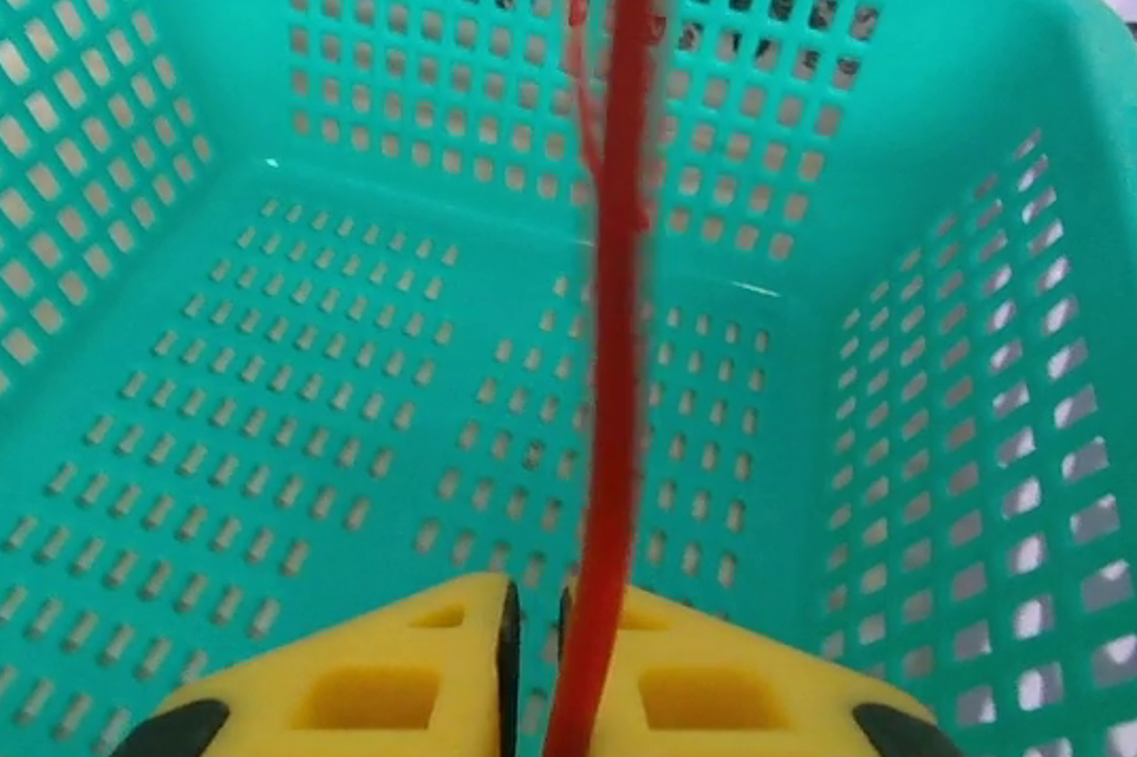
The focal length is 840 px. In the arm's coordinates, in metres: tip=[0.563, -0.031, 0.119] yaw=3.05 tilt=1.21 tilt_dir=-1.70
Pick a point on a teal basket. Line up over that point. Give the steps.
Teal basket: at (230, 232)
Going straight down, the gripper lands: below the image
Error right in the image ≈ -0.088 m
Error up in the image ≈ 0.155 m
Image right, in the arm's axes = (cos(yaw), sin(yaw)) = (cos(3.05), sin(3.05)) = (-0.996, 0.091)
Image up, in the arm's axes = (-sin(yaw), cos(yaw)) = (-0.091, -0.996)
Move = error right × image right + error up × image up = -0.088 × (-0.996, 0.091) + 0.155 × (-0.091, -0.996) = (0.074, -0.162) m
New position = tip + move = (0.563, -0.031) + (0.074, -0.162) = (0.637, -0.193) m
Length of the move = √(0.074² + (-0.162)²) = 0.178 m
Lined up before moving (within 0.02 m)? 0.178 ≥ 0.02, so no
